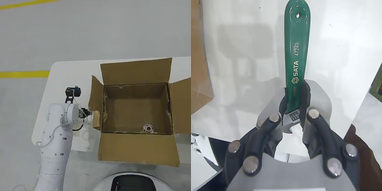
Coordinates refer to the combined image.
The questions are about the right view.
Along the camera's viewing axis, pixel (290, 41) is 9.7 cm out.
The estimated distance from pixel (295, 3) to the green-handled wrench at (297, 41) is 2.9 cm.
Comparing how far pixel (365, 54) and the green-handled wrench at (297, 41) are from the camera, the nearer is the green-handled wrench at (297, 41).
Pixel (264, 96) and pixel (227, 55) sit about 7.8 cm from each other.
Seen from the camera, pixel (333, 88) lies at a depth of 15.6 cm.
